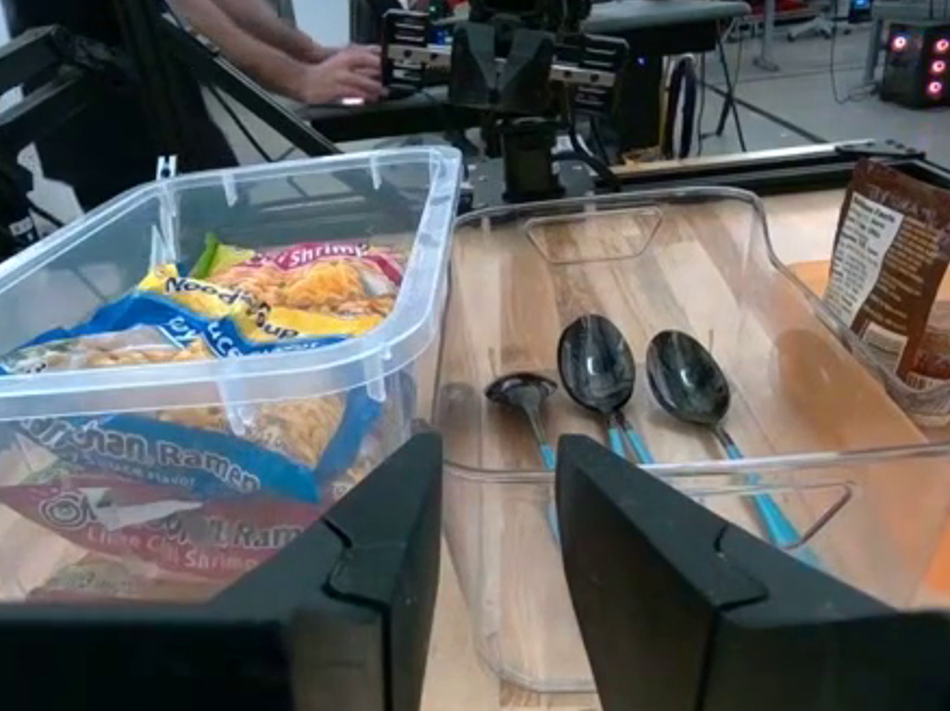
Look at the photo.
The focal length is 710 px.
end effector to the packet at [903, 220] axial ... 8.7 in
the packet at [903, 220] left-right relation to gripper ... right
